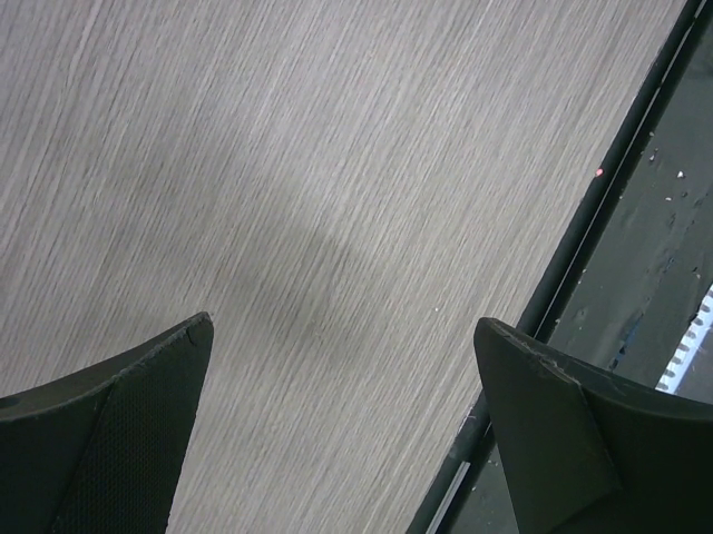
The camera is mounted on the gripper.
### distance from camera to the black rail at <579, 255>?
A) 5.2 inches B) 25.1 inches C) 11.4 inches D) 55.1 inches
C)

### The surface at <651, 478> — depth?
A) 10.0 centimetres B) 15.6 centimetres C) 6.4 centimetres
C)

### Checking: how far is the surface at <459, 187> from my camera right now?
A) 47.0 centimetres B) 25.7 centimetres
B)

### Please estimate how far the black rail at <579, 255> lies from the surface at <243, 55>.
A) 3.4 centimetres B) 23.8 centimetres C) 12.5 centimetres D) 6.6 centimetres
B)

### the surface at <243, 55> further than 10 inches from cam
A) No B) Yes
A)

